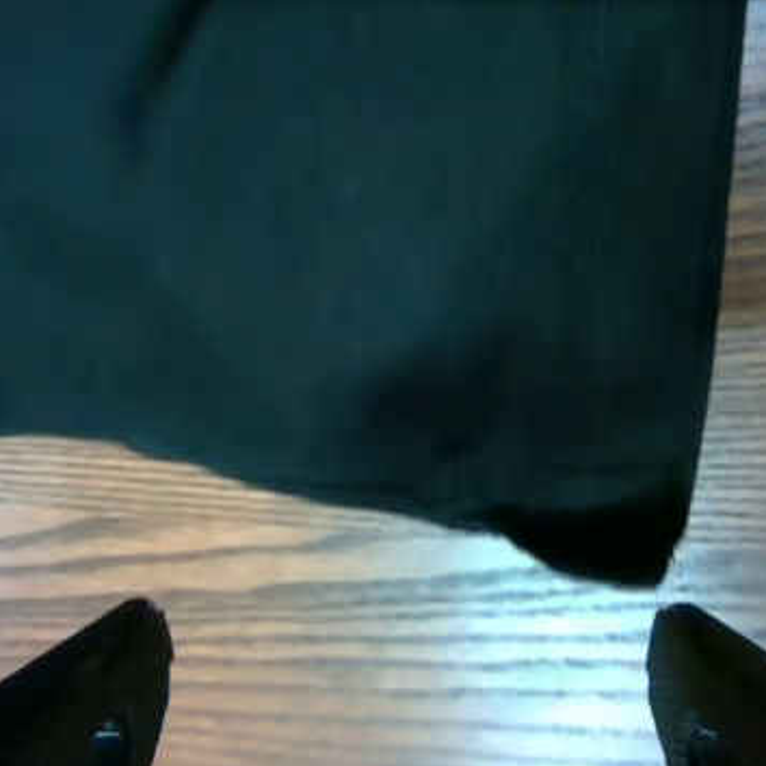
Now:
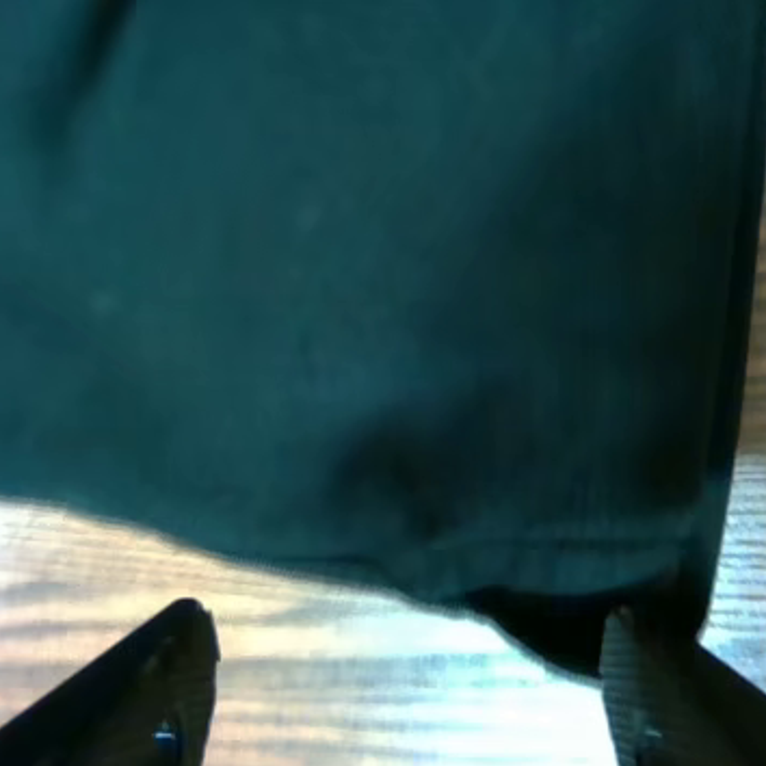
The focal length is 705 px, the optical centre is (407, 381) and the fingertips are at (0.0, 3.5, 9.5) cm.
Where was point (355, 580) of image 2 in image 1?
[385, 503]
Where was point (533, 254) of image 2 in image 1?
[543, 220]
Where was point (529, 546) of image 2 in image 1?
[538, 468]
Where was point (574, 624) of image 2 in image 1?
[578, 533]
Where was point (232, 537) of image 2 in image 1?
[275, 468]
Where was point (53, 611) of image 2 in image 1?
[105, 545]
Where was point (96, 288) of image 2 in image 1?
[160, 251]
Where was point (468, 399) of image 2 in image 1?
[486, 343]
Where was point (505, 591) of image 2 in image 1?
[517, 508]
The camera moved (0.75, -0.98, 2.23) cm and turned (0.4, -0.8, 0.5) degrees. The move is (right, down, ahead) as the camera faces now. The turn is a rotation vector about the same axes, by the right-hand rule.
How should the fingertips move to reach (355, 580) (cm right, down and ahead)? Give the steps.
Match in image 1: (385, 503)
Lens distortion: small
With the camera's turn undone = (385, 503) rotated by (-0.4, 0.8, -0.5) degrees = (396, 508)
Disparity in y = 508 − 580 = -72 px
Pixels from centre = 508 − 381 = 127 px
Depth = (focal length × move down − pixels from centre × move ahead) ÷ disparity = (705 × (-0.98) − 127 × 2.23) ÷ (-72) = (-690.9 − 283.21) ÷ (-72) = -974.11 ÷ (-72) = 13.5 cm
Right of the camera = (x − centre x) × depth ÷ focal length = (355 − 407) × 13.5 ÷ 705 = -1.0 cm
Down from the camera = (y − centre y) × depth ÷ focal length = (580 − 381) × 13.5 ÷ 705 = 3.8 cm
Offset = (right, down, depth) − fingertips = (-1.0, 3.8, 13.5) − (0.0, 3.5, 9.5) = (-1.0, 0.3, 4.0) cm
Between the fingers? no
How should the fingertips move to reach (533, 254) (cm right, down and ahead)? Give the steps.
Match in image 1: (543, 220)
Lens distortion: small
With the camera's turn undone = (543, 220) rotated by (-0.4, 0.8, -0.5) degrees = (552, 224)
Disparity in y = 224 − 254 = -30 px
Pixels from centre = 224 − 381 = -157 px
Depth = (focal length × move down − pixels from centre × move ahead) ÷ disparity = (705 × (-0.98) − (-157) × 2.23) ÷ (-30) = (-690.9 − (-350.11)) ÷ (-30) = -340.79 ÷ (-30) = 11.4 cm
Right of the camera = (x − centre x) × depth ÷ focal length = (533 − 407) × 11.4 ÷ 705 = 2.0 cm
Down from the camera = (y − centre y) × depth ÷ focal length = (254 − 381) × 11.4 ÷ 705 = -2.1 cm
Offset = (right, down, depth) − fingertips = (2.0, -2.1, 11.4) − (0.0, 3.5, 9.5) = (2.0, -5.6, 1.9) cm
Between the fingers? no
